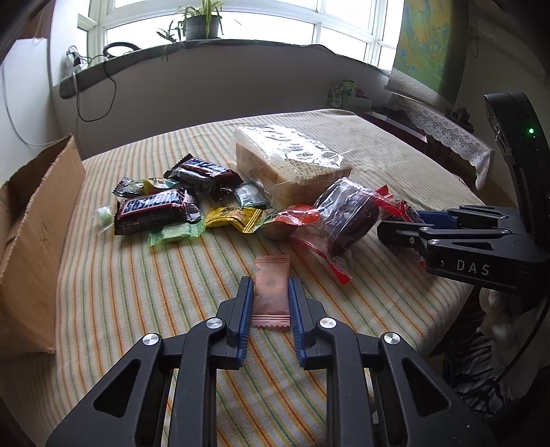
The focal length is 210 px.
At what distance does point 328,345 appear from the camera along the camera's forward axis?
6.8cm

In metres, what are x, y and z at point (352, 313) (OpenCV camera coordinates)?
(0.050, 0.052, 0.116)

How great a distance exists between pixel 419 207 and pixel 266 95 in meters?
0.713

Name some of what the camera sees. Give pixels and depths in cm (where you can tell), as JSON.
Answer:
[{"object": "red-topped jelly cup", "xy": [292, 221], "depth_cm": 13.1}, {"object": "pink sachet", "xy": [271, 292], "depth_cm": 11.9}, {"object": "red-edged wrapper", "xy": [343, 216], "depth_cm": 13.5}, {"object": "cardboard box", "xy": [37, 240]}]

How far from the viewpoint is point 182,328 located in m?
0.102

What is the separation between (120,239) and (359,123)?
1.521 ft

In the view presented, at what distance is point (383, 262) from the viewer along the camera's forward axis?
5.72 inches

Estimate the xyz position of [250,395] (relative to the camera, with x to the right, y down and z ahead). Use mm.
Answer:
(-10, 83, 80)

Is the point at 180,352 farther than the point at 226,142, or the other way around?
the point at 226,142

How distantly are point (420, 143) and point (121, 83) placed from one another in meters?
1.095

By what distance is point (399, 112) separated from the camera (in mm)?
921

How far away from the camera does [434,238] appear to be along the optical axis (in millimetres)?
103

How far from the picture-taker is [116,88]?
1.338ft

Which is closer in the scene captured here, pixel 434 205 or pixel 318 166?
pixel 318 166

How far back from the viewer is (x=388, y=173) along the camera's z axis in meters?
0.245

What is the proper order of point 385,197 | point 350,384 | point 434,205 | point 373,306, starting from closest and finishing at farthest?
point 350,384, point 373,306, point 385,197, point 434,205

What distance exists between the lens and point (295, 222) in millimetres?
130

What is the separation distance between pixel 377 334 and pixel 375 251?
69 millimetres
